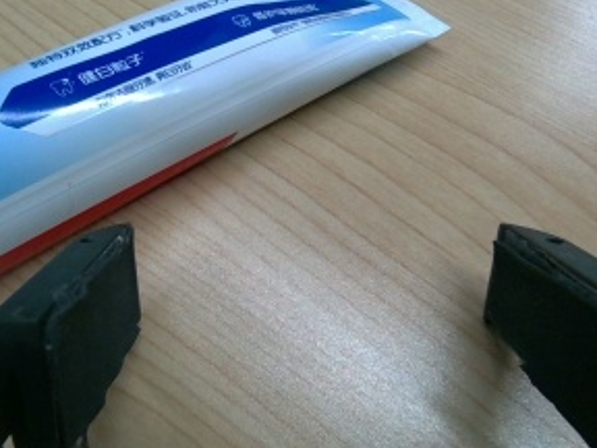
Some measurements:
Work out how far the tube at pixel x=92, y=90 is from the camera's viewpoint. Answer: 9.5 centimeters
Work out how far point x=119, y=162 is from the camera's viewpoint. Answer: 9.9 centimeters
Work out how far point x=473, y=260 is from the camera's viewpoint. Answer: 11.3 centimeters
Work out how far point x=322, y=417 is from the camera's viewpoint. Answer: 9.4 centimeters
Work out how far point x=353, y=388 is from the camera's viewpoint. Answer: 9.7 centimeters
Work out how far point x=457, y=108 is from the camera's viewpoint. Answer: 13.6 centimeters
